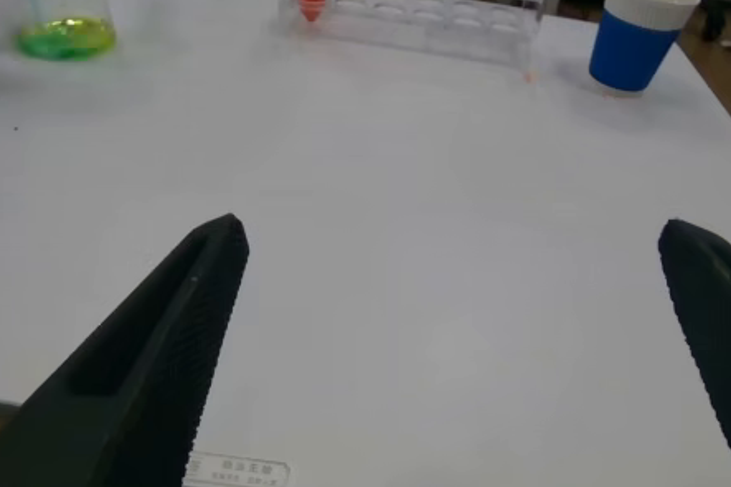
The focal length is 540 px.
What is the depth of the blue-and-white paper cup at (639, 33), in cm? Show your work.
Real span ≈ 6.6 cm
Edge pixels: (600, 24), (674, 42)
Span in pixels = √((674 − 600)² + (42 − 24)²) = 76 px
Depth = focal length × real span / span in pixels = 540 × 6.6 / 76 = 46.9 cm
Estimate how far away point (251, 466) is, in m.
0.217
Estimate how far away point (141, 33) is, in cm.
47.4
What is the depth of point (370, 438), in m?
0.232
